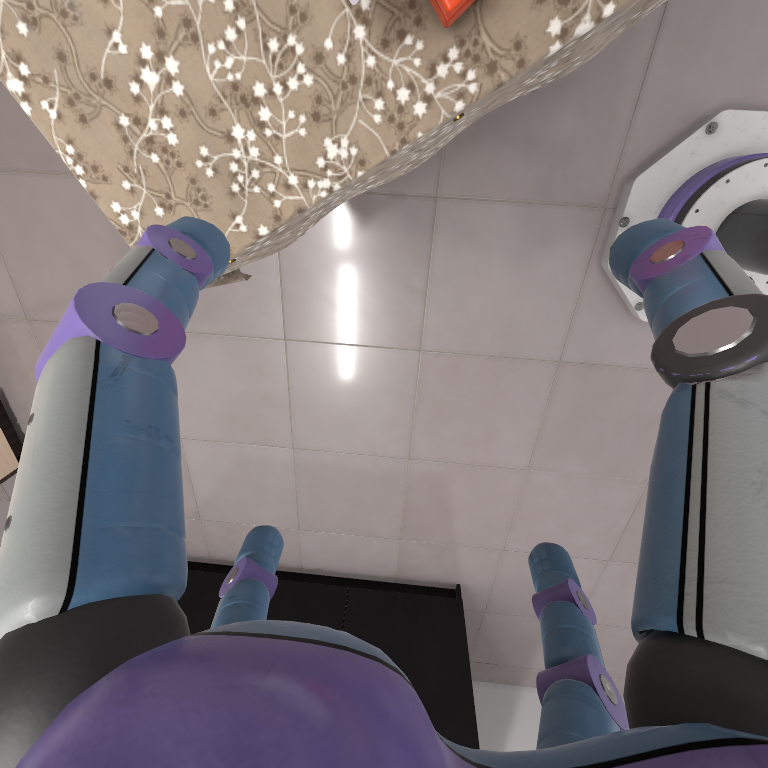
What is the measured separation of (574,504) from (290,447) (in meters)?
1.149

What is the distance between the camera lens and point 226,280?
1.706 feet

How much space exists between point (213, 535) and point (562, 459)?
61.29 inches

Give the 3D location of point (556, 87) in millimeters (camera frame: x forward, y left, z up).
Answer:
(888, -414, 711)

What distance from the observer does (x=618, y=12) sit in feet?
0.924

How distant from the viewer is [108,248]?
3.764 ft

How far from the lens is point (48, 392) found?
0.062 metres

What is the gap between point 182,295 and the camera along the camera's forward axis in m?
0.098

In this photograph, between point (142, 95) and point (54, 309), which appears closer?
point (142, 95)

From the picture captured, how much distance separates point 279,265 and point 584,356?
1.004m

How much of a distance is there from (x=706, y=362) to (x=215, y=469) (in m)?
1.689

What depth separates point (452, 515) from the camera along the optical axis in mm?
1552

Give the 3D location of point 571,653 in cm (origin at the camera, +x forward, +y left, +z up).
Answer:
(14.0, -7.1, -10.2)

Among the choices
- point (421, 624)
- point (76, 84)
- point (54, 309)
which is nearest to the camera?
point (76, 84)

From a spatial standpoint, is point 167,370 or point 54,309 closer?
point 167,370

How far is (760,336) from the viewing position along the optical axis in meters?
0.063

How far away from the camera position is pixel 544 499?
1476mm

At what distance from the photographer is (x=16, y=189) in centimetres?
108.8

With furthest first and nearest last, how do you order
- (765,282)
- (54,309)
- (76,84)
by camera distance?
(54,309) > (765,282) > (76,84)

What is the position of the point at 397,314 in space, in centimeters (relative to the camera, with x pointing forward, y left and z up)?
(117.4, -4.3, 22.0)

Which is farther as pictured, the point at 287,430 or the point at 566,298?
the point at 287,430

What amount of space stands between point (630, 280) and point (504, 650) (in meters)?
2.421

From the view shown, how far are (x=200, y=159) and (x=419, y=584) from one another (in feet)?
6.164
